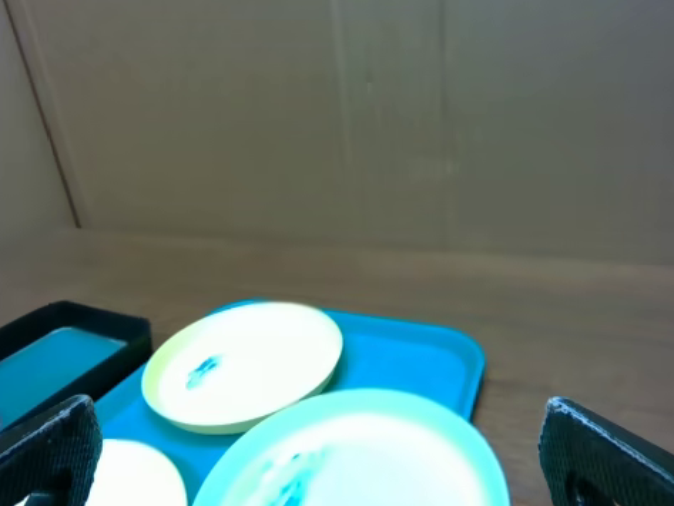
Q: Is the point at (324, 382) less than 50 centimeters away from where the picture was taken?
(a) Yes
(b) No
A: (a) Yes
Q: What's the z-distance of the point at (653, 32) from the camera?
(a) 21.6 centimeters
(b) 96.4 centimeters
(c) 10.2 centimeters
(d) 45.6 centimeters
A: (d) 45.6 centimeters
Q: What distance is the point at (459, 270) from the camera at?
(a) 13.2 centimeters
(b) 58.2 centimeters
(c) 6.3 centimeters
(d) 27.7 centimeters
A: (b) 58.2 centimeters
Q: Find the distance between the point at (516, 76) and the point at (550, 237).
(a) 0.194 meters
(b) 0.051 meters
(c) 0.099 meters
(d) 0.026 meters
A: (a) 0.194 meters
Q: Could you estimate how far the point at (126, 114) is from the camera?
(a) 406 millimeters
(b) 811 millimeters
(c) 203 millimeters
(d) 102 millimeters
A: (b) 811 millimeters
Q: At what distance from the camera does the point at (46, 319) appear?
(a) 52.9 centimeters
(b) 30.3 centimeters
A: (a) 52.9 centimeters
